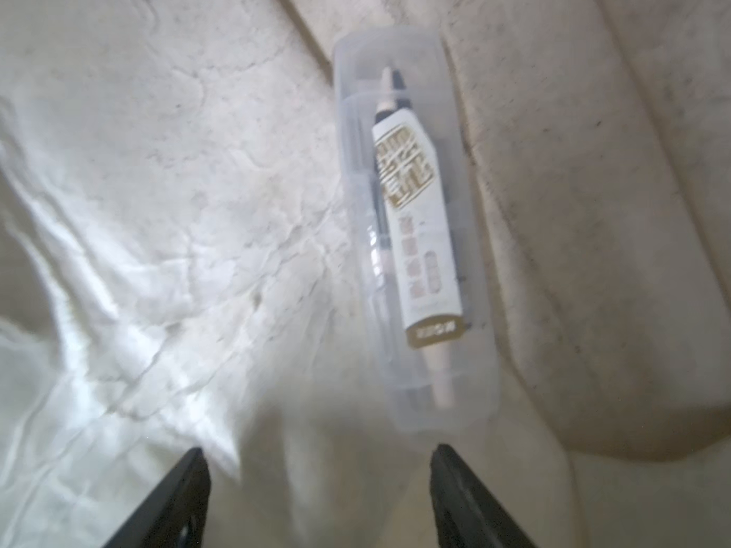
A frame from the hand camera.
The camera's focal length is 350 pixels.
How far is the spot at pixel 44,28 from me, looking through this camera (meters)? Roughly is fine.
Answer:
0.10 meters
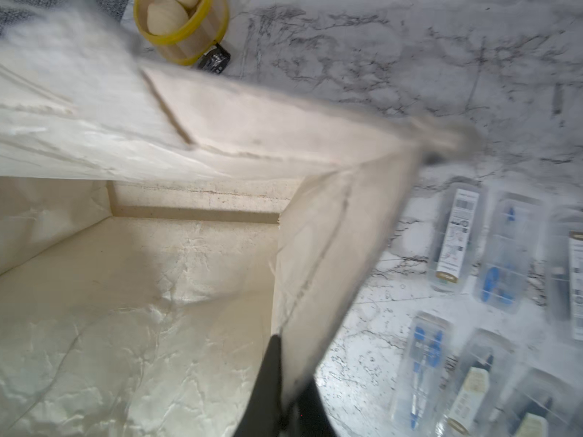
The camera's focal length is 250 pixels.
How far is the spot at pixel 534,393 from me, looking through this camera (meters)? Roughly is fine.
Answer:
0.29 meters
